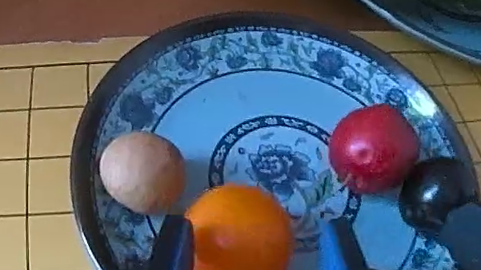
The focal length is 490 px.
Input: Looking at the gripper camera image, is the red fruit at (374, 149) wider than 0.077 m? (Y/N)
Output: N
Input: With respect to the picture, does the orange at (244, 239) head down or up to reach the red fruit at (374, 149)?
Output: Up
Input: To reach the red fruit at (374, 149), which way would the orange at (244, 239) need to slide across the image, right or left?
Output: Right
